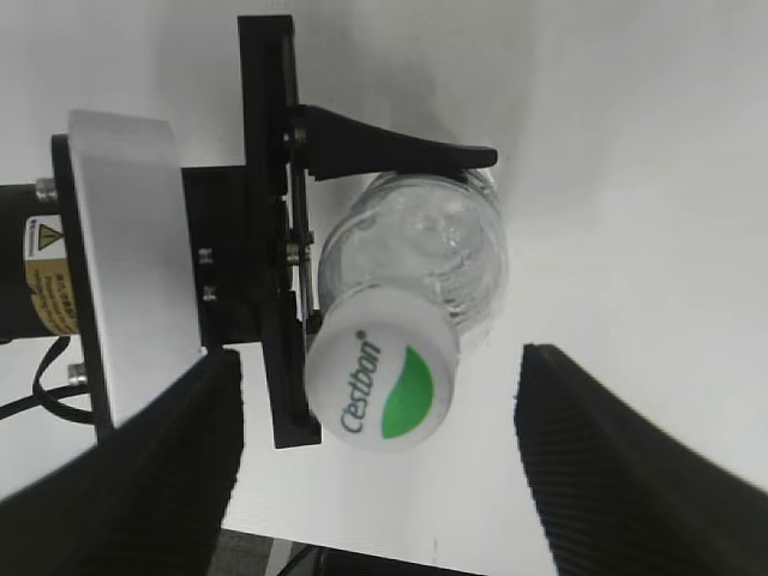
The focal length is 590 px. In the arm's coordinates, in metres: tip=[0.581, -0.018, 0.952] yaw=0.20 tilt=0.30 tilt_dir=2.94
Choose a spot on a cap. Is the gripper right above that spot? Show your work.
Cap: at (381, 382)
Going straight down, the gripper lands at: (385, 381)
Gap right in the picture ≈ -0.001 m
Gap up in the picture ≈ 0.000 m
Picture right, in the arm's axes = (cos(yaw), sin(yaw)) = (cos(0.20), sin(0.20)) = (0.980, 0.199)
Picture up, in the arm's axes = (-sin(yaw), cos(yaw)) = (-0.199, 0.980)
Move = gap right × picture right + gap up × picture up = -0.001 × (0.980, 0.199) + 0.000 × (-0.199, 0.980) = (-0.001, 0.000) m
New position = tip + move = (0.581, -0.018) + (-0.001, 0.000) = (0.580, -0.018) m
Length of the move = √((-0.001)² + 0.000²) = 0.001 m
Lined up (within 0.02 m)? 0.001 < 0.02, so yes
